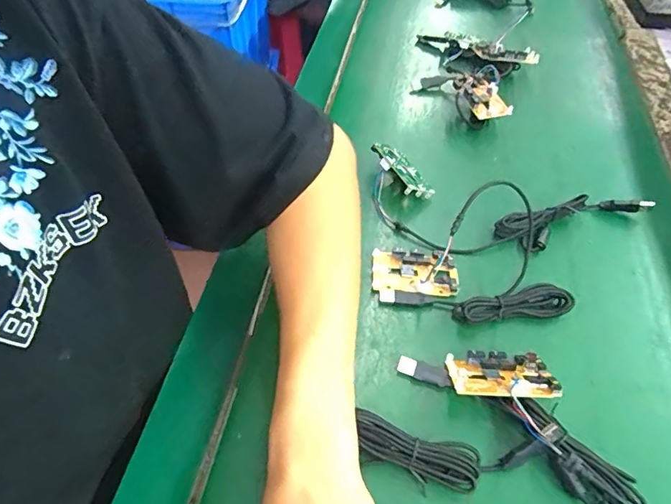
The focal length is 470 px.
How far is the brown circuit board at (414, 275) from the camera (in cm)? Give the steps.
Opposite edges: (371, 269), (458, 277)
Physical size ≈ 8.1 cm
Size in pixels = √((458 − 371)² + (277 − 269)²) = 87 px
Depth = focal length × physical size ÷ size in pixels = 470 × 8.1 ÷ 87 = 43.8 cm
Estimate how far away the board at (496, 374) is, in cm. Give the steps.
Opposite edges: (447, 375), (556, 378)
Physical size ≈ 8.4 cm
Size in pixels = √((556 − 447)² + (378 − 375)²) = 109 px
Depth = focal length × physical size ÷ size in pixels = 470 × 8.4 ÷ 109 = 36.2 cm
